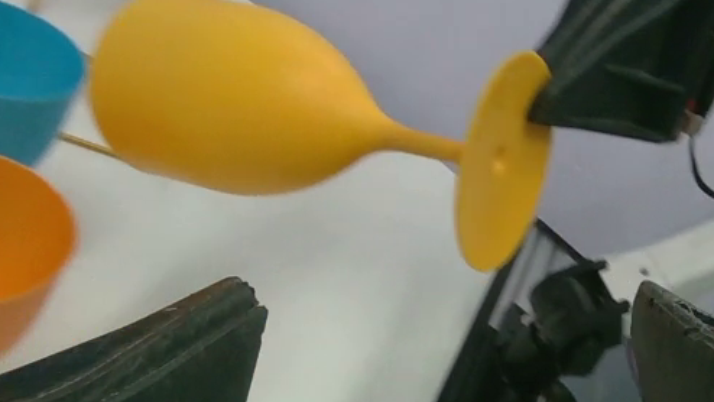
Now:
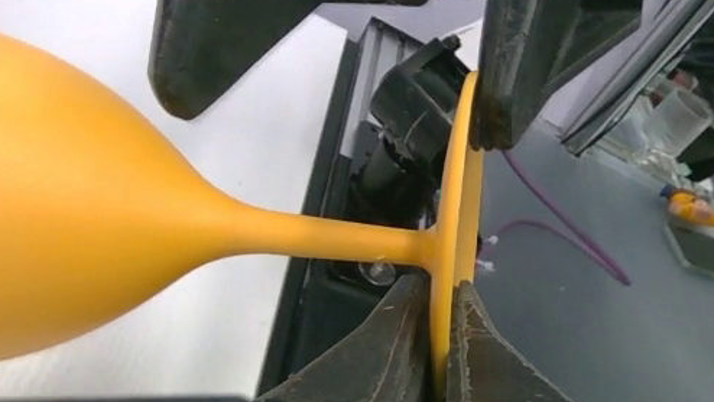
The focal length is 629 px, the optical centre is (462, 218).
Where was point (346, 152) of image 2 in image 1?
[494, 324]
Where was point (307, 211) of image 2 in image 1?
[457, 366]
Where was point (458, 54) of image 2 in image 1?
[603, 276]
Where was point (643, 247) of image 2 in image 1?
out of view
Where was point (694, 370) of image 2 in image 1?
out of view
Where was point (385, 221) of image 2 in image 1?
[513, 391]
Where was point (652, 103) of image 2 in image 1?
out of view
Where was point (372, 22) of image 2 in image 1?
[536, 223]
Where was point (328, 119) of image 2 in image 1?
[487, 295]
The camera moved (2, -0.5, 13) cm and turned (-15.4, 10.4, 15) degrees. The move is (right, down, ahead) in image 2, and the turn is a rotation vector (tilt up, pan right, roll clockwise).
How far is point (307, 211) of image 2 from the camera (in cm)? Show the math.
Match in image 1: (457, 366)
Lens distortion: small
Corrected for the turn = (457, 366) rotated by (15.4, -10.4, -15) degrees = (360, 208)
Parallax in x = 360 - 307 = 53 px
Pixels from centre = 360 - 462 = -102 px
Depth = (focal length · move right - pixels from centre · move ahead) / parallax = (629 · 2 - (-102) · 13) / 53 = (1258 - (-1326)) / 53 = 2584 / 53 = 48.8 cm
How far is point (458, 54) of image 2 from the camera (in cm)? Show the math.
Match in image 1: (603, 276)
Lens distortion: small
Corrected for the turn = (603, 276) rotated by (15.4, -10.4, -15) degrees = (477, 84)
Parallax in y = 84 - 54 = 30 px
Pixels from centre = 84 - 218 = -134 px
Depth = (focal length · move down - pixels from centre · move ahead) / parallax = (629 · (-0.5) - (-134) · 13) / 30 = (-314.5 - (-1742)) / 30 = 1427.5 / 30 = 47.6 cm
